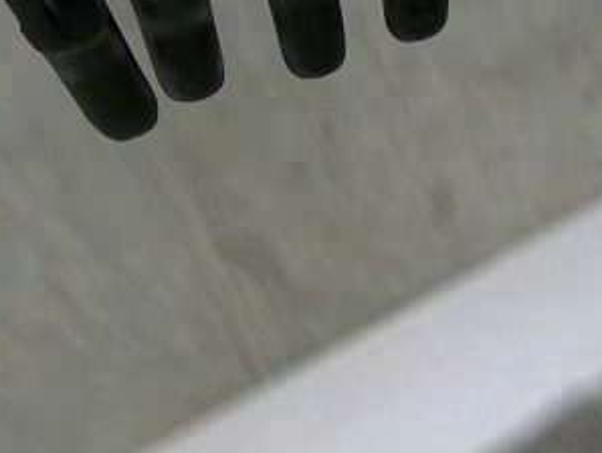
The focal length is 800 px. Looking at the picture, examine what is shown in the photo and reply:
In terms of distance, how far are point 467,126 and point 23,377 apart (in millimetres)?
428

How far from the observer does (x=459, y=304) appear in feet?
2.200

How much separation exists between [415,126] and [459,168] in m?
0.058

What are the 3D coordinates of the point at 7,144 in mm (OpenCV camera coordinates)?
(-204, -55, 613)

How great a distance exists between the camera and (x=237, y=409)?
648mm

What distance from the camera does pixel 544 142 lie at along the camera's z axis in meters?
0.762

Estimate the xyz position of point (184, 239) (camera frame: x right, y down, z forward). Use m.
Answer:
(-0.089, 0.012, 0.653)

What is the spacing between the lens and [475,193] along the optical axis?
29.02 inches

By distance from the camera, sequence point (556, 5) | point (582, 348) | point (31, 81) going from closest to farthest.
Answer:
point (582, 348)
point (31, 81)
point (556, 5)

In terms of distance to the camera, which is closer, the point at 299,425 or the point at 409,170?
the point at 299,425

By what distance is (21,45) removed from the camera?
0.616m

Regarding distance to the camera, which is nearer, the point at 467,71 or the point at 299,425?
the point at 299,425

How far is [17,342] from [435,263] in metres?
0.351

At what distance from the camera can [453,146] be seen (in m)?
0.730

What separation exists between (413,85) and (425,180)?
0.083 meters

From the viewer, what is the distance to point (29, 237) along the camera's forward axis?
0.617 metres

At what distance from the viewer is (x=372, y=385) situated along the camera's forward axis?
0.578 metres

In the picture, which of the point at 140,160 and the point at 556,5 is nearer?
the point at 140,160

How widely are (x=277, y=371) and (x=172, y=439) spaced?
0.334 feet

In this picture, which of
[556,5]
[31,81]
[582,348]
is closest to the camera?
[582,348]

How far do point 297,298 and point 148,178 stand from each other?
15.2 cm

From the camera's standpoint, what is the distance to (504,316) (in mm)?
602

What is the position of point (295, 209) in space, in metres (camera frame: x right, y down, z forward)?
(-0.002, -0.013, 0.682)
